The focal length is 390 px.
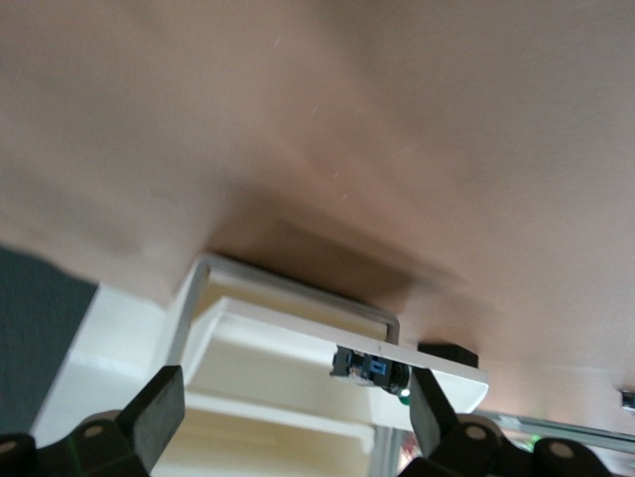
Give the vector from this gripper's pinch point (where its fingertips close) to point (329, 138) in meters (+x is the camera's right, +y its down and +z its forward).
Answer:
(0.016, -0.124, 0.064)

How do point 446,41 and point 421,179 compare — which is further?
point 421,179

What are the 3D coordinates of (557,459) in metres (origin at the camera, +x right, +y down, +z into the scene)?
(0.058, 0.053, 0.093)

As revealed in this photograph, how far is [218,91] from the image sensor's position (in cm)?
21.3

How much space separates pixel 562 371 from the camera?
24.40 inches

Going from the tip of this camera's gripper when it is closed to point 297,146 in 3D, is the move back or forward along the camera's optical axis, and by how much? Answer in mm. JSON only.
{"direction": "forward", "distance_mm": 78}

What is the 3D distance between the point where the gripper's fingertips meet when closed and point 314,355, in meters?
0.299

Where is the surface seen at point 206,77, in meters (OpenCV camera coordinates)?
(-0.061, -0.089, 0.205)

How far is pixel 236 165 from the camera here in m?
0.277

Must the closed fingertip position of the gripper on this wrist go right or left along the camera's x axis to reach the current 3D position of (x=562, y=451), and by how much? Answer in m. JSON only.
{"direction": "right", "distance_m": 0.070}

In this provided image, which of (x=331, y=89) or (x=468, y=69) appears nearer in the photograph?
(x=468, y=69)

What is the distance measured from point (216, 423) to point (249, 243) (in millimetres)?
193

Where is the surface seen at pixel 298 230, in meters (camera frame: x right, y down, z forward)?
(-0.021, -0.012, 0.353)

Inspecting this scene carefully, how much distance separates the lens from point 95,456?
0.093 m

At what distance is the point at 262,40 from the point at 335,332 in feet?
0.708

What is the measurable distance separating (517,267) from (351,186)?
167mm

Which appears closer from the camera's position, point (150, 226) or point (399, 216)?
point (399, 216)

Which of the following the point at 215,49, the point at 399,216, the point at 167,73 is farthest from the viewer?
the point at 399,216

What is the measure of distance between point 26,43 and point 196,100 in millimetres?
95

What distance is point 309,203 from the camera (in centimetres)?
30.2

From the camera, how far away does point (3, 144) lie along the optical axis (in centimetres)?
32.3

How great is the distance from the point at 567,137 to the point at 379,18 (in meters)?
0.111

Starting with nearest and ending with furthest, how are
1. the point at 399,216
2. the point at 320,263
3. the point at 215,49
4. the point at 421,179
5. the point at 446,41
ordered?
the point at 446,41
the point at 215,49
the point at 421,179
the point at 399,216
the point at 320,263

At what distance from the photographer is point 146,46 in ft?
0.638

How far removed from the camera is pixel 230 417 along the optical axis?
411 millimetres

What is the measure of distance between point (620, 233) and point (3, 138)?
46.9 centimetres

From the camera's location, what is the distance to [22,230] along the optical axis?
53.5cm
